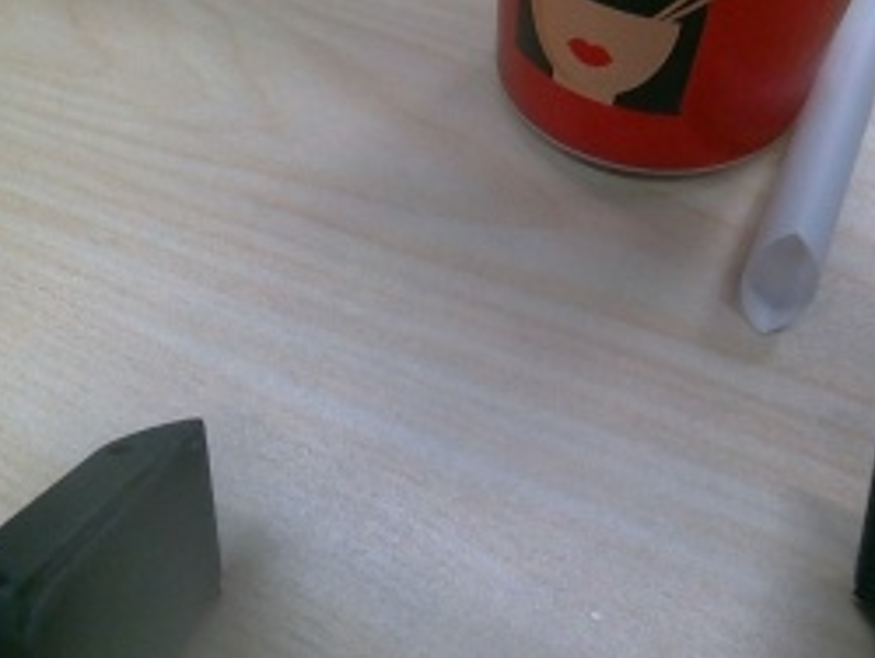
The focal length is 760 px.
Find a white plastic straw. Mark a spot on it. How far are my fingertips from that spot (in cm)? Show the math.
Where the fingertips would meet: pixel (531, 456), depth ≈ 11.2 cm
White plastic straw: pixel (817, 159), depth ≈ 12.2 cm
Ahead = object depth - fingertip depth = 12.2 - 11.2 = 1.0 cm
Right of the fingertips ≈ 4.7 cm
Down from the fingertips ≈ -4.7 cm
Total distance = √(ahead² + right² + down²) = √(1.0² + 4.7² + (-4.7)²) = 6.7 cm
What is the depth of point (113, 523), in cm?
6.6
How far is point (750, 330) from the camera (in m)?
0.122
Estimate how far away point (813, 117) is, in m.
0.128
